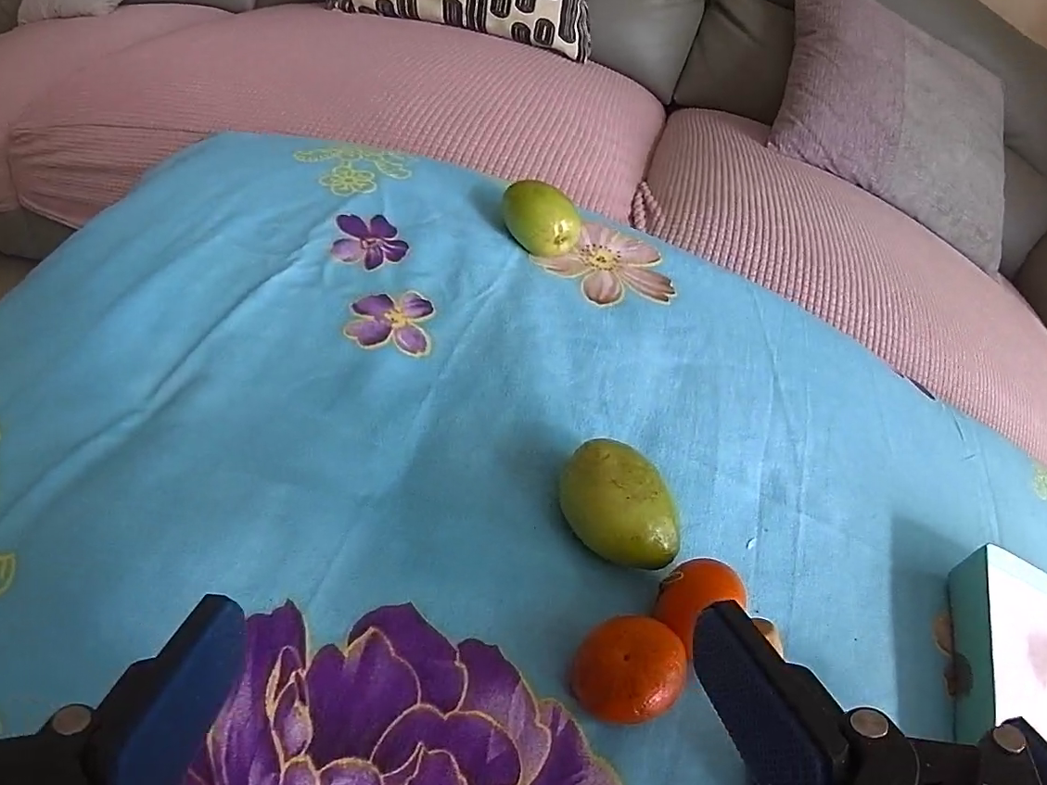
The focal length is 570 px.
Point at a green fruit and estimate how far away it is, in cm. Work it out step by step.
Location: (618, 505)
Edges: (571, 457), (673, 559)
Span in pixels = sqrt((673 - 571)^2 + (559 - 457)^2) = 144 px
Real span: about 5.2 cm
Distance from the camera = focal length * real span / span in pixels = 570 * 5.2 / 144 = 20.6 cm
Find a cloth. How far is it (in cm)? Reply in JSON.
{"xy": [277, 397], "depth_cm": 21.6}
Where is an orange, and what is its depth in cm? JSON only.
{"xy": [628, 673], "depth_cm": 15.5}
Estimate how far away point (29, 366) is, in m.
0.195
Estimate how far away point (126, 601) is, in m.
0.154
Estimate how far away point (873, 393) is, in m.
0.294
